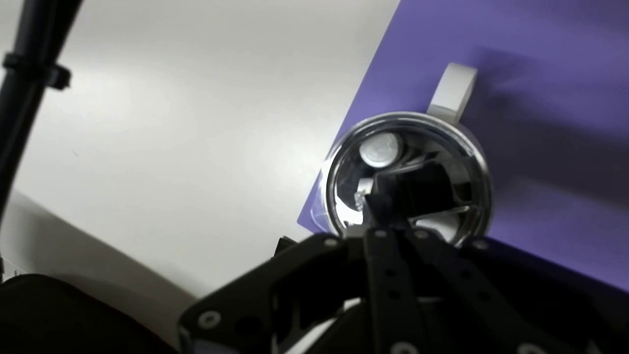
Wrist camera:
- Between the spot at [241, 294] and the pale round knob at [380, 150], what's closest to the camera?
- the spot at [241, 294]
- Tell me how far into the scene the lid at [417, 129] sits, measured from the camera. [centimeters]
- 17.6 cm
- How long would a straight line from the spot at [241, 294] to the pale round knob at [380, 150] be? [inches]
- 4.5 in
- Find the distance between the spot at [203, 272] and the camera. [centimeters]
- 38.0 cm
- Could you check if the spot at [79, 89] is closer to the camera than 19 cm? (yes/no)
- no
